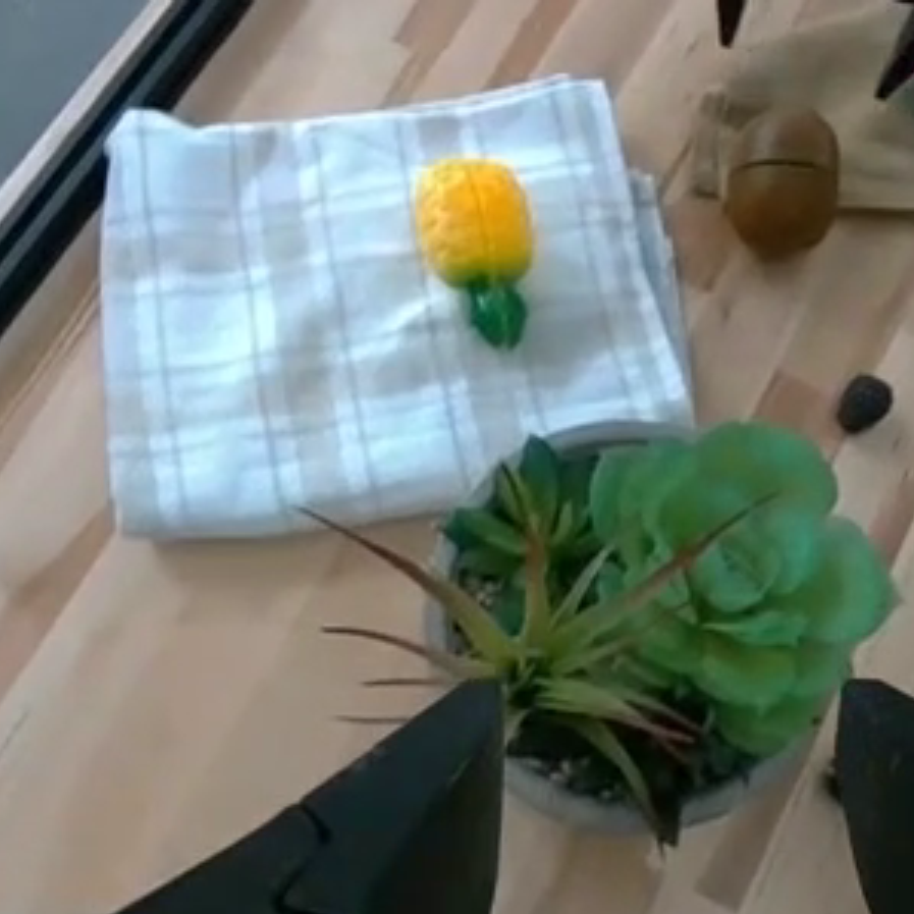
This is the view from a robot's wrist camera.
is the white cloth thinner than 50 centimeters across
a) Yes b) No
a
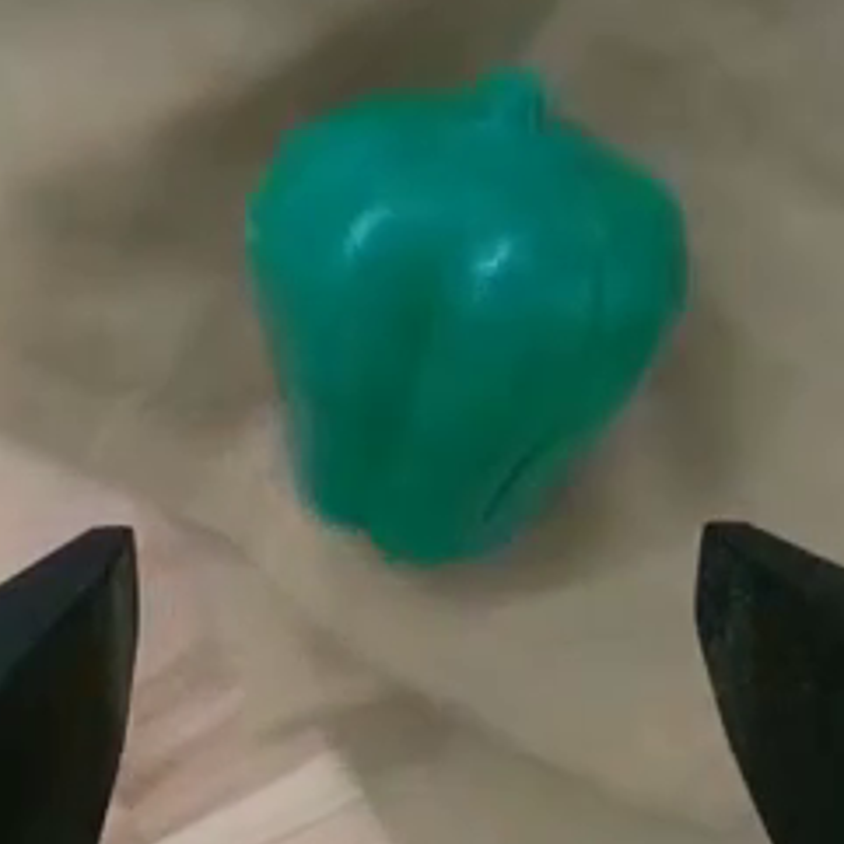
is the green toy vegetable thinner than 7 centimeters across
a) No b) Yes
b
